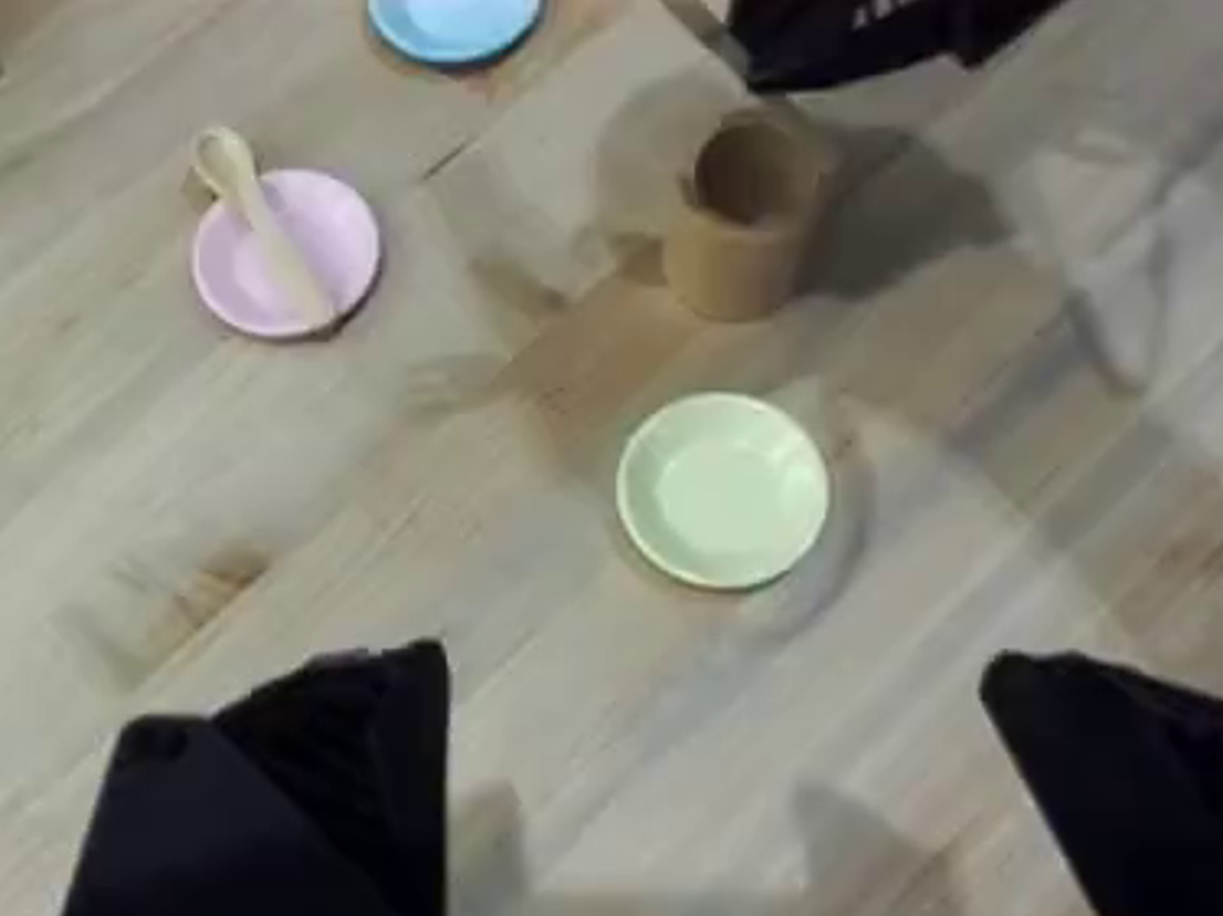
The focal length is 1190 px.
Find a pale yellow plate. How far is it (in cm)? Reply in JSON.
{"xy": [725, 471], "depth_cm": 46.1}
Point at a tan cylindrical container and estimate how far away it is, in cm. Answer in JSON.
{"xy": [754, 190], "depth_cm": 46.9}
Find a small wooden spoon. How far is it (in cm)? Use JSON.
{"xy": [223, 161], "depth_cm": 51.1}
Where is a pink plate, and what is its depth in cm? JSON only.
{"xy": [324, 213], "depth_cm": 50.4}
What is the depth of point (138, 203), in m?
0.522
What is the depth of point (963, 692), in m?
0.434
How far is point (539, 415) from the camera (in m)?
0.478
